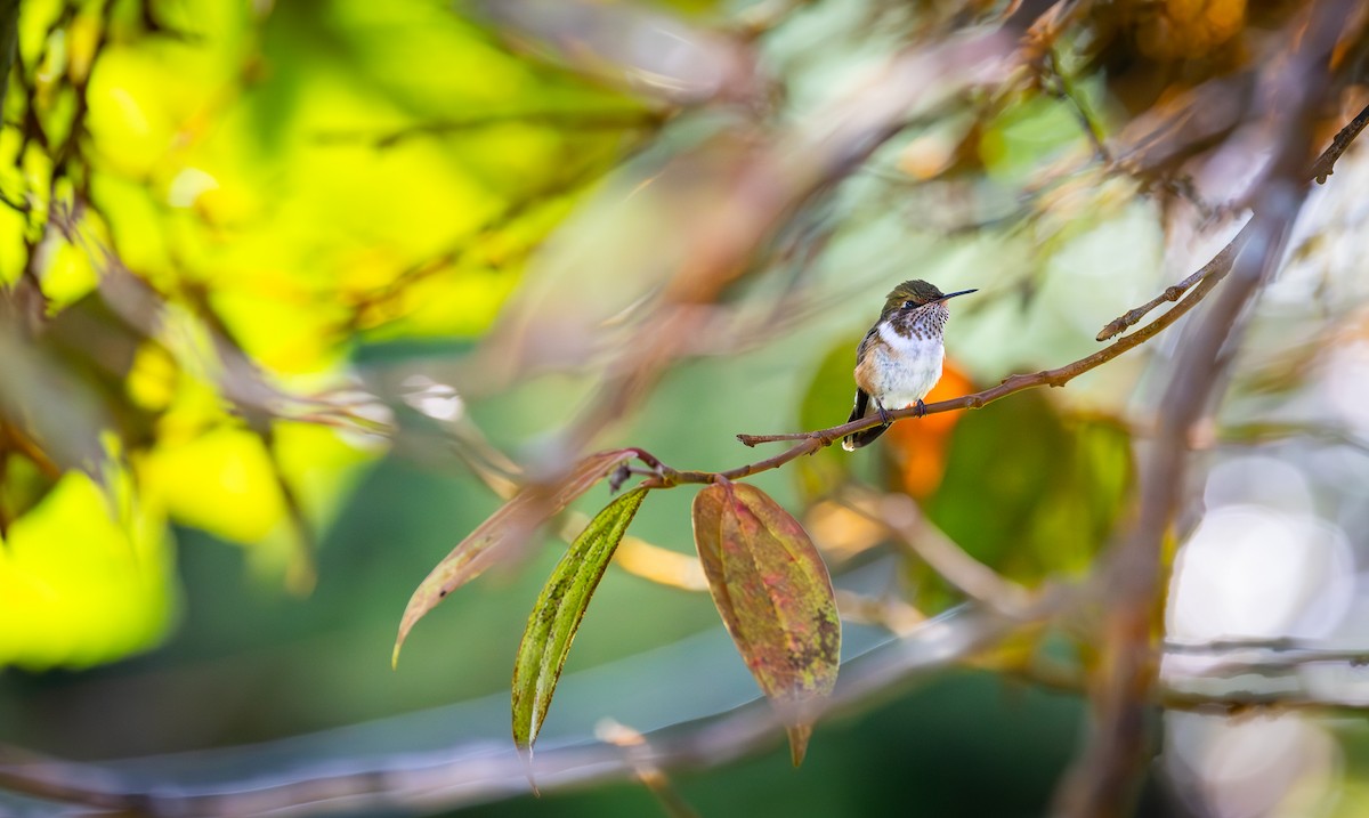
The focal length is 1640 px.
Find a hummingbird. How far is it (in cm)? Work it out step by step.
Pixel: (899, 356)
Edge pixels: (855, 451), (931, 284)
Size in pixels = √((931 - 855)² + (451 - 284)²) = 183 px
Real size ≈ 7.2 cm
Distance = focal length · real size / size in pixels = 1640 · 7.2 / 183 = 64.5 cm
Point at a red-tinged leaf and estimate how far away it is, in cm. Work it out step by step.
Pixel: (771, 598)
Edge pixels: (727, 483), (801, 760)
Size in pixels = √((801 - 727)² + (760 - 483)²) = 287 px
Real size ≈ 8.1 cm
Distance = focal length · real size / size in pixels = 1640 · 8.1 / 287 = 46.3 cm
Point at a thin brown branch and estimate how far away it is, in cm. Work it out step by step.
Pixel: (987, 393)
Edge pixels: (679, 479), (1233, 258)
Size in pixels = √((1233 - 679)² + (479 - 258)²) = 596 px
Real size ≈ 17.1 cm
Distance = focal length · real size / size in pixels = 1640 · 17.1 / 596 = 47.1 cm
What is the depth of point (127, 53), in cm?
71.1
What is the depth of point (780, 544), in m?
0.474
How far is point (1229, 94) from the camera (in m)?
0.727
